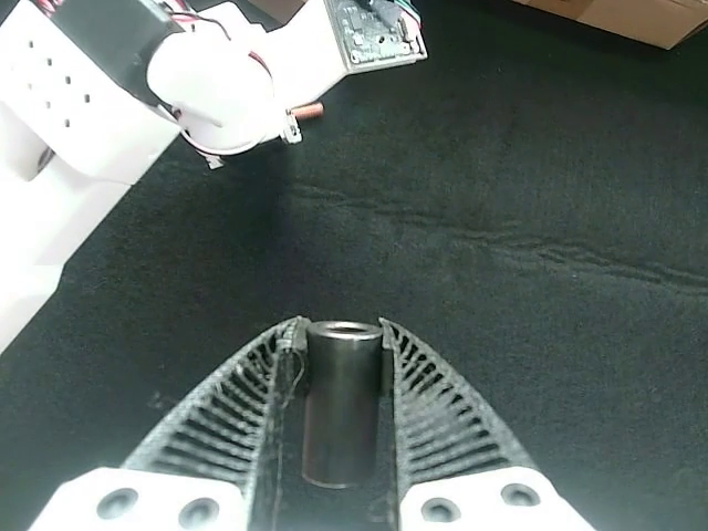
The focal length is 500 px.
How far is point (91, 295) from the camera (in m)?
0.311
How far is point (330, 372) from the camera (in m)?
0.125
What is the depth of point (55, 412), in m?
0.293
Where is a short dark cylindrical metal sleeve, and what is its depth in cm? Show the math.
Pixel: (344, 404)
Opposite edges: (305, 403), (378, 406)
Apparent size = sqrt((378 - 305)^2 + (406 - 403)^2) = 73 px
True size: about 1.9 cm
Distance from the camera = focal length * true size / apparent size = 500 * 1.9 / 73 = 13.0 cm
